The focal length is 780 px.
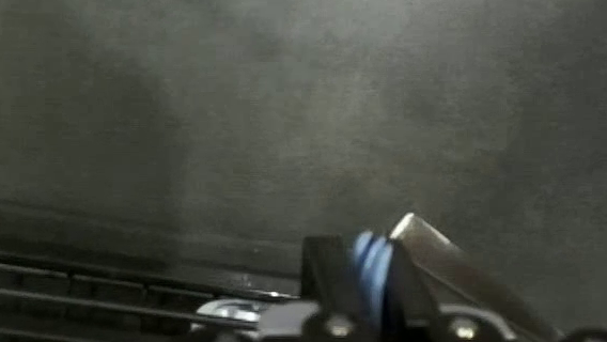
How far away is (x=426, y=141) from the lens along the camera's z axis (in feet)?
1.094

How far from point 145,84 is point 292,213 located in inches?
3.17

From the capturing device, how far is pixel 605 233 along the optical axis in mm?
362

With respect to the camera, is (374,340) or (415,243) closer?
(374,340)

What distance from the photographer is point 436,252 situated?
0.346 meters

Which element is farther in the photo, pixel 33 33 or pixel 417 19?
pixel 417 19

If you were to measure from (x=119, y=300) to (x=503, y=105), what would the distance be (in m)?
0.177

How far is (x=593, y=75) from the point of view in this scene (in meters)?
0.342

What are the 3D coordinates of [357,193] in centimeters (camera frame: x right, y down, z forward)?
(2.2, 1.0, 33.2)

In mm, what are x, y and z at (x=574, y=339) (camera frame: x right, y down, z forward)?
(42, 27, 128)

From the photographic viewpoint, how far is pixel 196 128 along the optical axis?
31.1 centimetres

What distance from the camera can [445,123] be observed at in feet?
1.094

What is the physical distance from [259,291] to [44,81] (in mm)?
118

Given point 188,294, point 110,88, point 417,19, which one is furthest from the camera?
point 417,19

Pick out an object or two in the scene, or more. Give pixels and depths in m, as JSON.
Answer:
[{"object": "blue fork", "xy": [373, 278], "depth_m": 0.156}]

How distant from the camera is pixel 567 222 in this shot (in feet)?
1.169

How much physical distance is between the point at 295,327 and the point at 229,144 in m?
0.186

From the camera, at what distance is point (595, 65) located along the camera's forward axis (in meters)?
0.341
